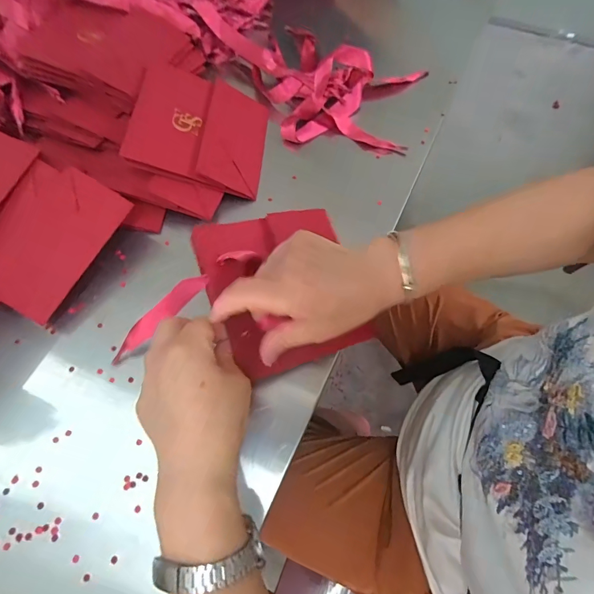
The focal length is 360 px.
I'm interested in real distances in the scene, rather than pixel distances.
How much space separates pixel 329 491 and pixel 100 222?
391 mm

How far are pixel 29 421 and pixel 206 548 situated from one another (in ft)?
0.742

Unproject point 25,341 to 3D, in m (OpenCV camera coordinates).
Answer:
(-0.258, 0.043, 0.344)

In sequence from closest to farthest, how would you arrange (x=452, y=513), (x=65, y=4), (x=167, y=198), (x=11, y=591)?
(x=11, y=591), (x=452, y=513), (x=167, y=198), (x=65, y=4)

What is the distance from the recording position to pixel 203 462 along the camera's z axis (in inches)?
8.25

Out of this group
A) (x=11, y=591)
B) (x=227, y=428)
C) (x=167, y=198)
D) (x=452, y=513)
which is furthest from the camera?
(x=167, y=198)

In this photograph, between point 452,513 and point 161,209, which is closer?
point 452,513

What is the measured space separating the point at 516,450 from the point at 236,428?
0.199 metres

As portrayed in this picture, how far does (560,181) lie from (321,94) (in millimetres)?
287

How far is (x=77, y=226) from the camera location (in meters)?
0.341

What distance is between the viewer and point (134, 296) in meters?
0.360

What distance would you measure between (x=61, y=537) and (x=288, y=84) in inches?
20.08

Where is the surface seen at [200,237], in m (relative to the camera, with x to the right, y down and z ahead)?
(-0.085, -0.053, 0.321)

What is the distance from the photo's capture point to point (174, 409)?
0.751 feet

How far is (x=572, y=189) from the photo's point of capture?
0.899ft

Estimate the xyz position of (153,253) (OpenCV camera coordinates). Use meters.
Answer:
(-0.151, -0.045, 0.378)

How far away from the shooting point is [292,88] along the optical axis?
0.450 meters

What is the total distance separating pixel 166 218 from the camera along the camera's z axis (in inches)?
15.21

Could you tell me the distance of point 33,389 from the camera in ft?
1.073

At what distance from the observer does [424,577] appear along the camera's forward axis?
1.210 ft

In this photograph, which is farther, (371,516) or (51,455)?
(371,516)

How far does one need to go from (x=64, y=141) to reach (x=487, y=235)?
44.6cm

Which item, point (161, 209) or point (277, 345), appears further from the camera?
point (161, 209)
